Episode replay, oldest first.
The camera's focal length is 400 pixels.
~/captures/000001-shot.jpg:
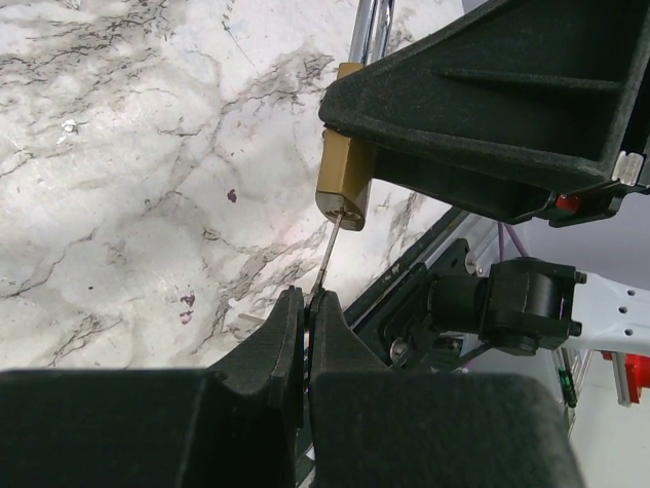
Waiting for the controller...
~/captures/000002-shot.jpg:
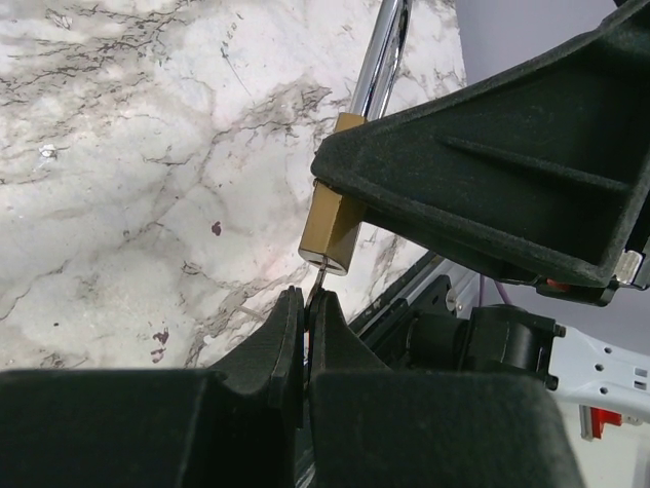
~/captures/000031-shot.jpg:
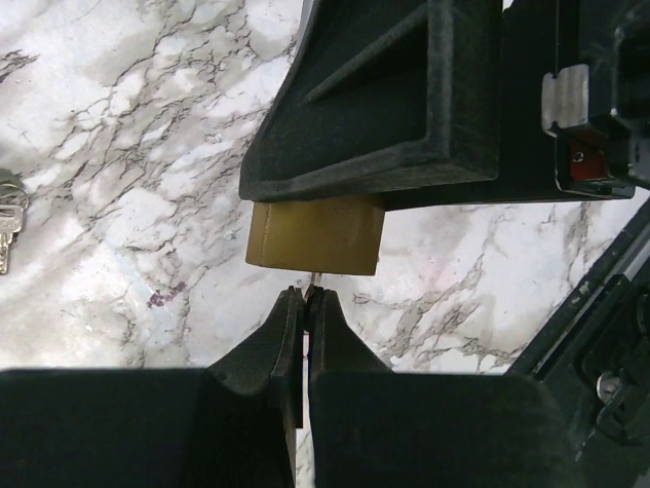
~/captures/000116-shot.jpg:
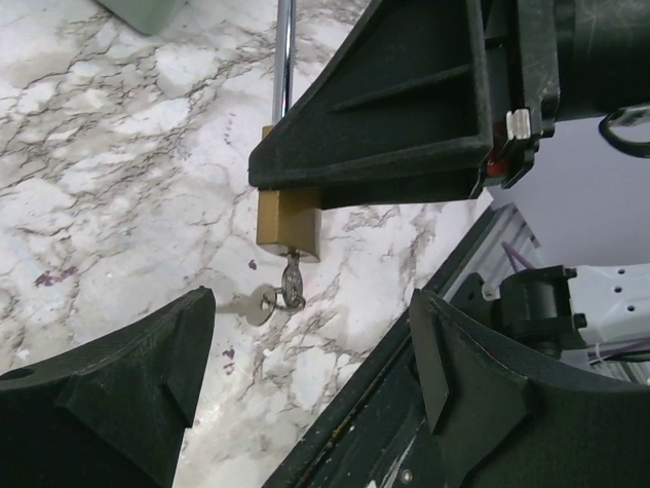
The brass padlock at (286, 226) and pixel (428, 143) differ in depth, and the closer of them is pixel (428, 143).
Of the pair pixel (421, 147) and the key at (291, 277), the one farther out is the key at (291, 277).
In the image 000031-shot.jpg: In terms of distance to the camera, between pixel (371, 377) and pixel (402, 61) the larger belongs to pixel (402, 61).
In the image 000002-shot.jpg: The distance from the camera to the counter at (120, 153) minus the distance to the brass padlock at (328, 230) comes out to 11 centimeters.
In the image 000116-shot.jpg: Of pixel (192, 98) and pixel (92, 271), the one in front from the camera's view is pixel (92, 271).
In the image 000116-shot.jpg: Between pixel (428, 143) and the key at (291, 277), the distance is 7 centimeters.
